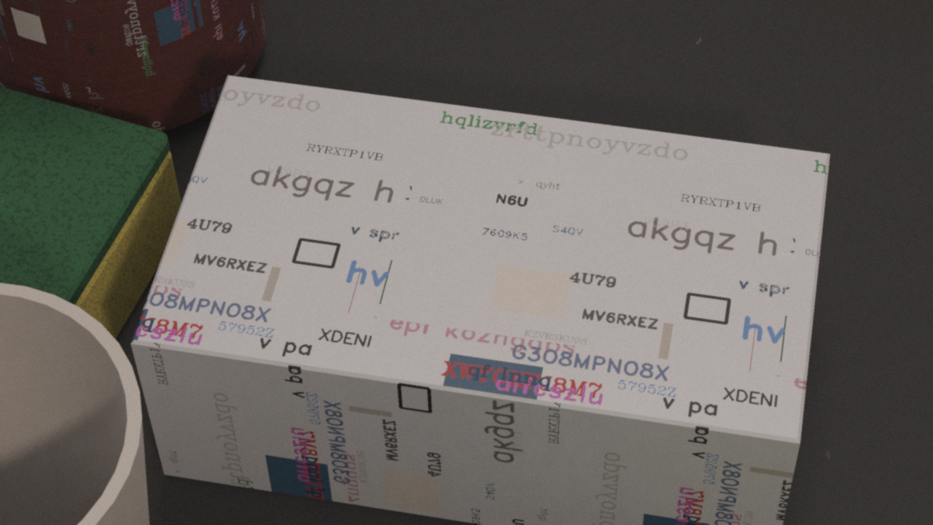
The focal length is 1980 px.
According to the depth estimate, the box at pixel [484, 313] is 48.7 centimeters from the camera.
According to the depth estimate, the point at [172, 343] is 48.3 centimeters from the camera.
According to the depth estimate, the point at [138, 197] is 54.6 centimeters from the camera.
